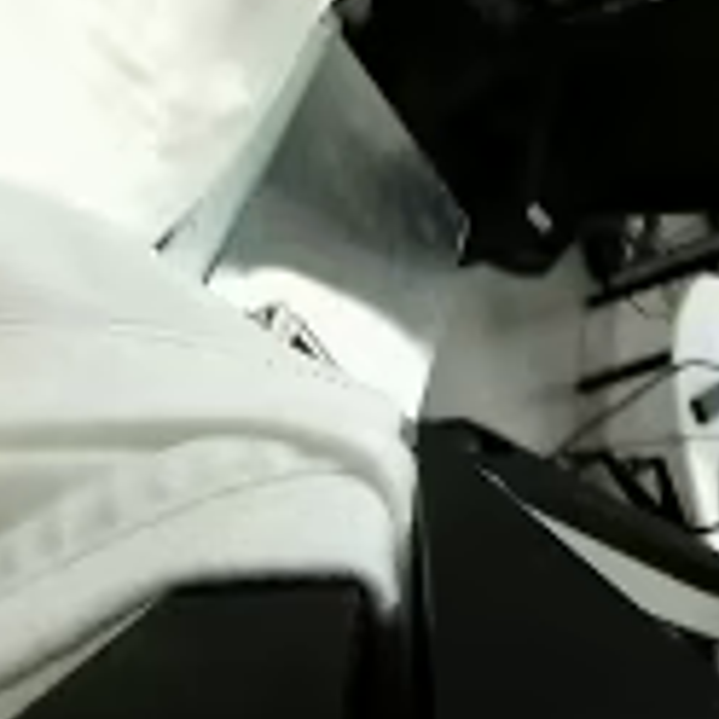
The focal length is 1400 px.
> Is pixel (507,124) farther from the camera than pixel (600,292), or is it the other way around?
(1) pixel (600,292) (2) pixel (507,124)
1
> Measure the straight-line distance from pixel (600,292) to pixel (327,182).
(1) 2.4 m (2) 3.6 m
1
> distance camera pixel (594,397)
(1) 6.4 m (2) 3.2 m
2
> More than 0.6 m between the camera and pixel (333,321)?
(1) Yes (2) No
1
